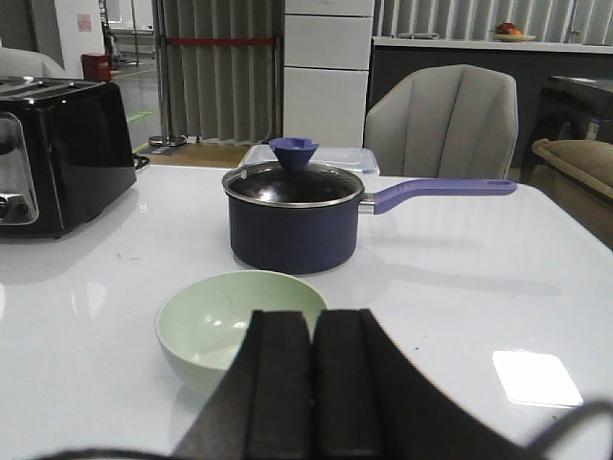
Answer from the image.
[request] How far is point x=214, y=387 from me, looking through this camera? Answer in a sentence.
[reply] The depth is 33.1cm.
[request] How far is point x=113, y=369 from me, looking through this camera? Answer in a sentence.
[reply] The depth is 39.3cm.
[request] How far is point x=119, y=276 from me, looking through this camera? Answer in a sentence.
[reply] The depth is 53.1cm.
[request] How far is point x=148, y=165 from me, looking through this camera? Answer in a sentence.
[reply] The depth is 92.9cm.
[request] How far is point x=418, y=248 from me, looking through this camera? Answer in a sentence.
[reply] The depth is 62.0cm.
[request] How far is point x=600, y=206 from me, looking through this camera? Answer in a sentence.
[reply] The depth is 127.8cm.
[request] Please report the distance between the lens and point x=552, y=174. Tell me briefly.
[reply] Estimated at 154.1cm.
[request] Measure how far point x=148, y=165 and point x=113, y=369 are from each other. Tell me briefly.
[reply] Around 60.2cm, point to point.
